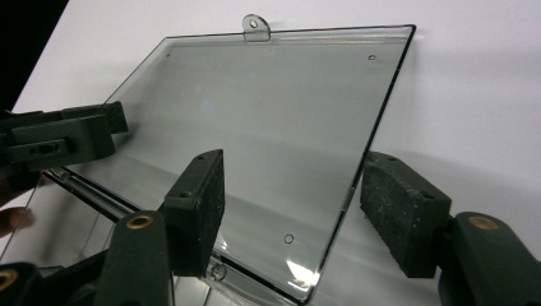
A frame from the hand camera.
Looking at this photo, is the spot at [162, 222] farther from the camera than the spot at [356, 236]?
no
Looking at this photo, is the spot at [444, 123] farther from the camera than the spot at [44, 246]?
no
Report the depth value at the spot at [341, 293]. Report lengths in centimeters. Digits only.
11.1
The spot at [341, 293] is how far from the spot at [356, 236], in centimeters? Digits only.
2.3
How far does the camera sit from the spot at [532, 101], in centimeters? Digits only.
10.0
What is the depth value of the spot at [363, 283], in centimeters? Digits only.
10.8
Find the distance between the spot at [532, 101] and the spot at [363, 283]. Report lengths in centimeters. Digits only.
9.2
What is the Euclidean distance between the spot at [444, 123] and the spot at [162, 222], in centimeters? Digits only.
11.0
